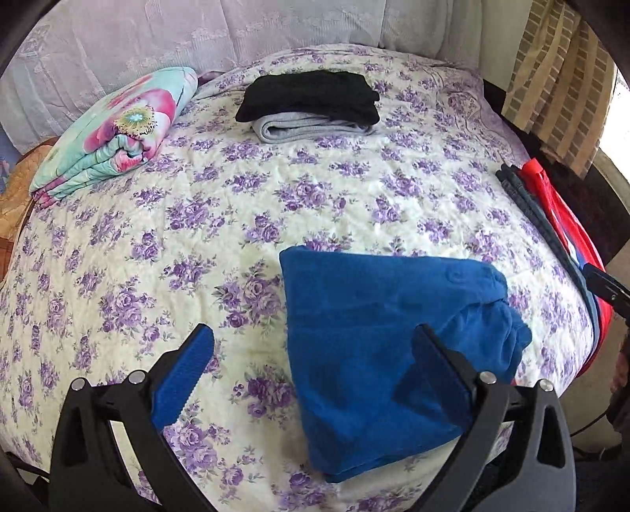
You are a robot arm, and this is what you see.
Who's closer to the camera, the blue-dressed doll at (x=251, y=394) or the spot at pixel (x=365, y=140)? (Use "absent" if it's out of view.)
absent
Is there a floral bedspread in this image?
yes
